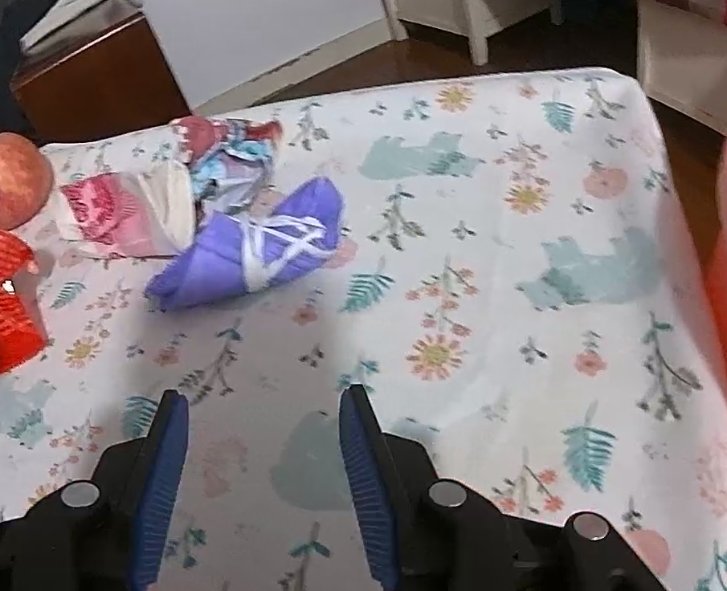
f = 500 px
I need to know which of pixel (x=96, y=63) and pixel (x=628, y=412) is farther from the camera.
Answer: Pixel (x=96, y=63)
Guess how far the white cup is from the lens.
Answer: This photo doesn't show any white cup.
